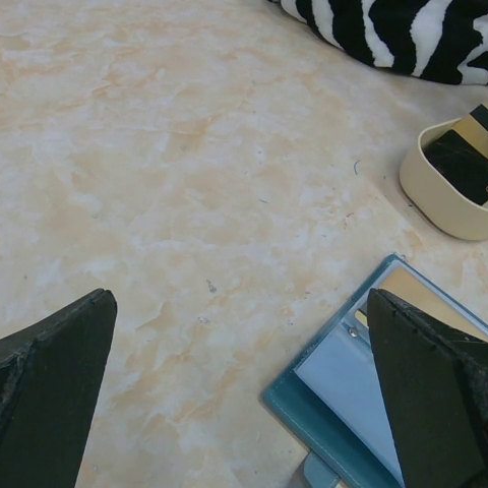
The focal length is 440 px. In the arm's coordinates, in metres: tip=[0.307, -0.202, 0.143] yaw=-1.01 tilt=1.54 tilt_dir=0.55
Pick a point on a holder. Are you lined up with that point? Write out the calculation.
Holder: at (355, 390)
Where the gripper would land if lowered vertically: (204, 417)
Gap right in the image ≈ 0.084 m
Gap up in the image ≈ 0.012 m
Image right, in the arm's axes = (cos(yaw), sin(yaw)) = (cos(-1.01), sin(-1.01)) = (0.532, -0.847)
Image up, in the arm's axes = (-sin(yaw), cos(yaw)) = (0.847, 0.532)
Move = gap right * image right + gap up * image up = 0.084 * (0.532, -0.847) + 0.012 * (0.847, 0.532) = (0.055, -0.065) m
New position = tip + move = (0.307, -0.202) + (0.055, -0.065) = (0.362, -0.267) m
Length of the move = sqrt(0.055^2 + (-0.065)^2) = 0.085 m
Lined up (within 0.02 m)? 0.085 >= 0.02, so no
